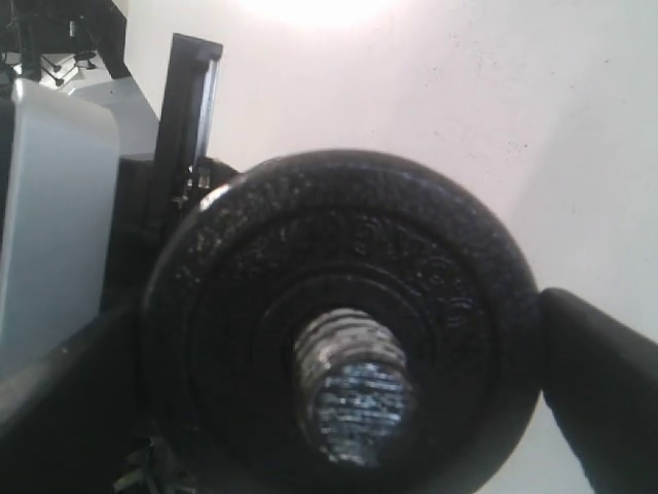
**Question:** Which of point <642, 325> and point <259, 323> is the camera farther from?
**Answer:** point <642, 325>

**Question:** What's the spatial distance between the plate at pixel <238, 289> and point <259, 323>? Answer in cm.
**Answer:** 0.8 centimetres

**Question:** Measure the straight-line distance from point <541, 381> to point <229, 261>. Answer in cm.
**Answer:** 6.6 centimetres

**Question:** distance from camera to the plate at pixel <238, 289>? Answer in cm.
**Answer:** 9.6 centimetres

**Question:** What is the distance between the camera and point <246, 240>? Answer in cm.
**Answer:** 9.5 centimetres

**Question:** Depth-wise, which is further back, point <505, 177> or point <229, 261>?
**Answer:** point <505, 177>

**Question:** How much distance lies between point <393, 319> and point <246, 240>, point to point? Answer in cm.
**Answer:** 3.2 centimetres

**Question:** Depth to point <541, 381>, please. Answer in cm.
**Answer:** 10.2 centimetres

